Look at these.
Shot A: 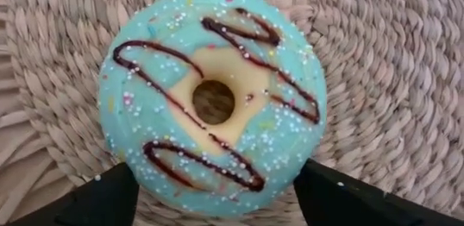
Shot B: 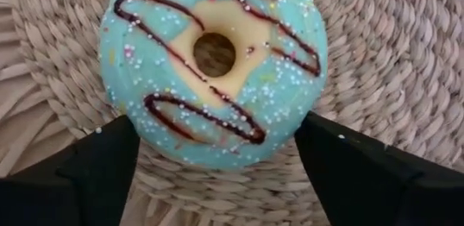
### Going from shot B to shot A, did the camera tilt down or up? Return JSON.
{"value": "up"}

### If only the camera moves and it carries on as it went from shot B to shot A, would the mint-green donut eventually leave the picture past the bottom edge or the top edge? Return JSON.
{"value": "the bottom edge"}

